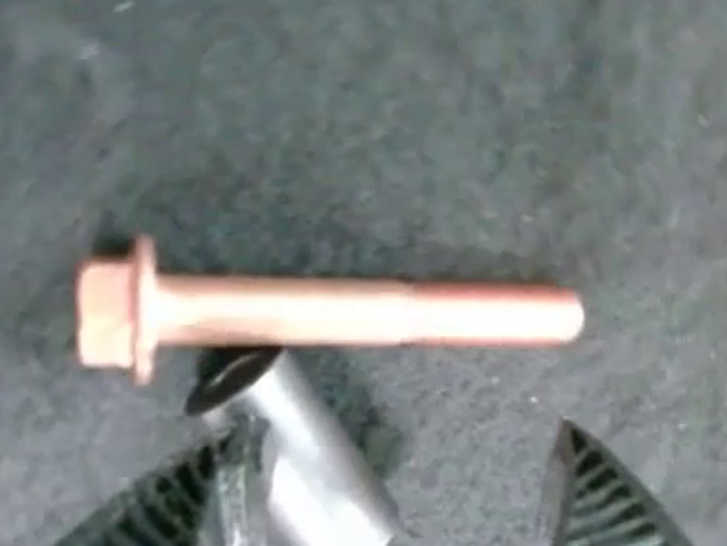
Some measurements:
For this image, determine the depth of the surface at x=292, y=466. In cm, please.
14.2 cm
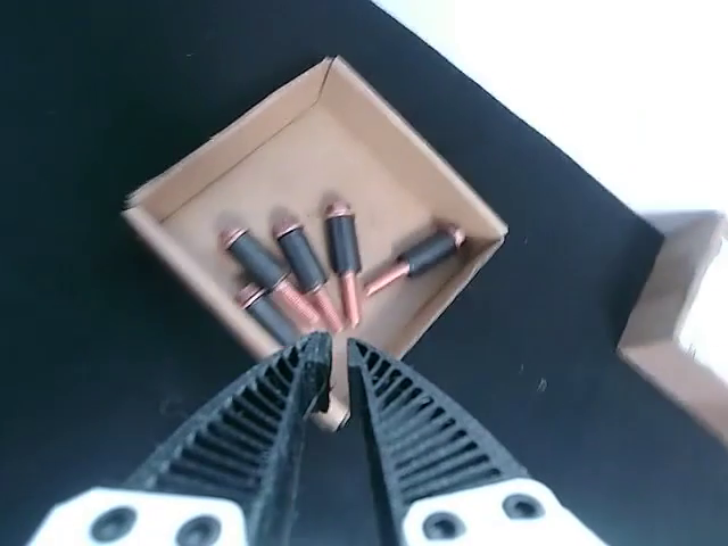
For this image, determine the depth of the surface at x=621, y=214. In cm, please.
41.9 cm
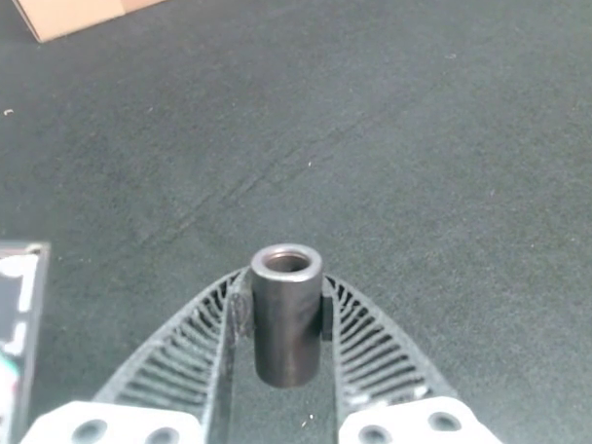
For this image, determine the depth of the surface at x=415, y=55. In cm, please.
29.5 cm
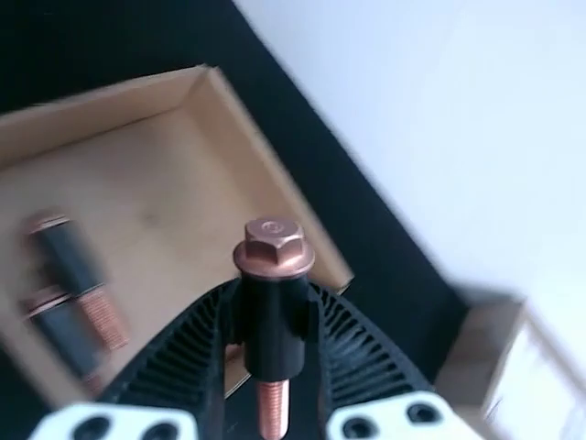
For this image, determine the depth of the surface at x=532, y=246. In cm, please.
30.9 cm
